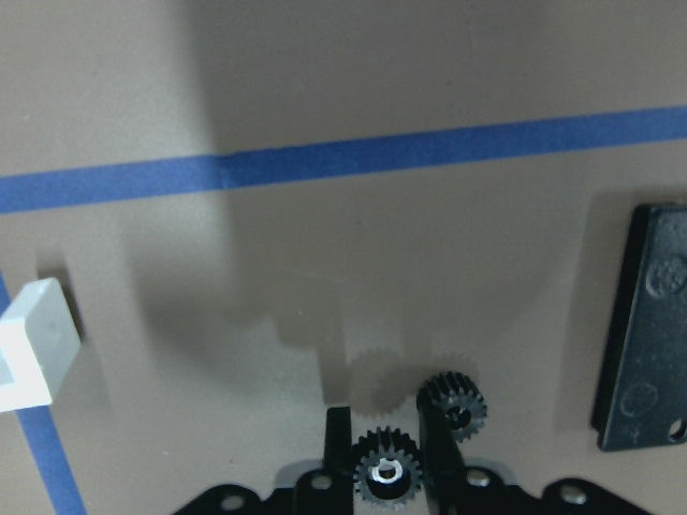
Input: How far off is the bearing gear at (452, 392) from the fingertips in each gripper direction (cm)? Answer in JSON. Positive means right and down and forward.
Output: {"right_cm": 2.2, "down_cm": -1.5, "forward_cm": 0.1}
